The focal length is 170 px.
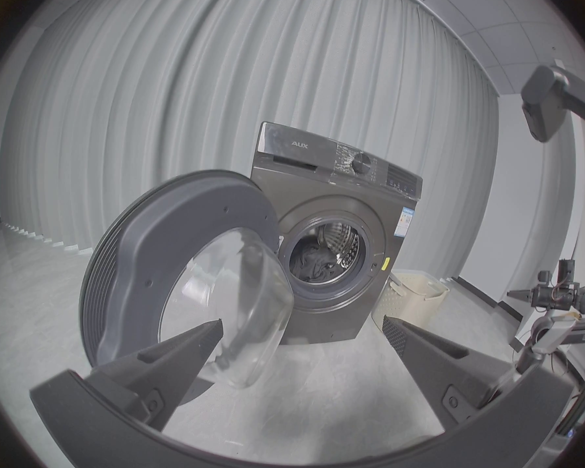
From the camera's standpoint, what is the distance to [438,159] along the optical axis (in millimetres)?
1079

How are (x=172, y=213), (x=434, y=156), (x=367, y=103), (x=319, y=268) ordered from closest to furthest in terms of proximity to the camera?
1. (x=172, y=213)
2. (x=319, y=268)
3. (x=367, y=103)
4. (x=434, y=156)

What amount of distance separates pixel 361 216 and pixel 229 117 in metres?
0.841

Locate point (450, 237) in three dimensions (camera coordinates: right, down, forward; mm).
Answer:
(1692, 31, 1398)

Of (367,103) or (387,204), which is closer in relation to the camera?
(387,204)

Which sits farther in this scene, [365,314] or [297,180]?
[365,314]

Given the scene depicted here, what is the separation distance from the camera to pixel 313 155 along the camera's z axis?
43.3cm

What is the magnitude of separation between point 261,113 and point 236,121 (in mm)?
151

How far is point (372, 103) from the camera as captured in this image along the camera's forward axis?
2.814 feet

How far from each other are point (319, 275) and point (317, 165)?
451 millimetres

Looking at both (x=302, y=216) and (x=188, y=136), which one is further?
(x=188, y=136)

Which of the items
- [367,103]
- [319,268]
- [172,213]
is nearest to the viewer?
[172,213]

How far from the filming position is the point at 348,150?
0.450 m

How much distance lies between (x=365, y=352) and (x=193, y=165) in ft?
4.494

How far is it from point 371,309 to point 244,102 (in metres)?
1.253

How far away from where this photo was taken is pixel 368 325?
0.911 m

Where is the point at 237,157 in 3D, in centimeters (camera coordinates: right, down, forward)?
(-30.7, -42.4, 88.2)

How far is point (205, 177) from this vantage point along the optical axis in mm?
192

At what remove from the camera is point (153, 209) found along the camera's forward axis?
136 millimetres

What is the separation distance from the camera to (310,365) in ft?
2.037

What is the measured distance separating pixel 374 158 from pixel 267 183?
335 millimetres

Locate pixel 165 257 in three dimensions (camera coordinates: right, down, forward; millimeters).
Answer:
(-127, 23, 147)

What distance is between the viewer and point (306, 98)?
2.612 ft
